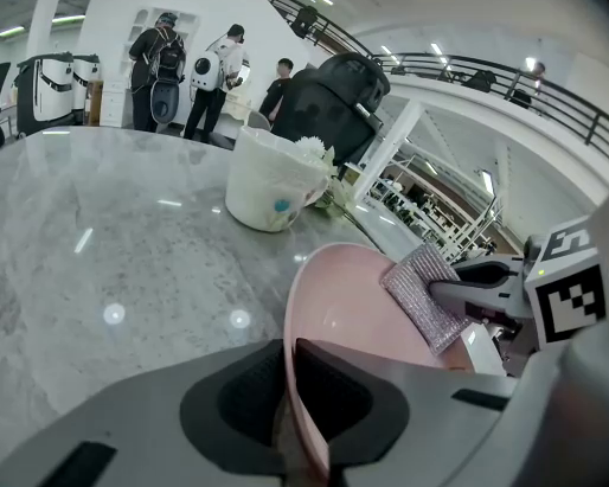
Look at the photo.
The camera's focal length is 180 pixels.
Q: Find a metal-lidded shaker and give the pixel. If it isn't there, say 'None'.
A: None
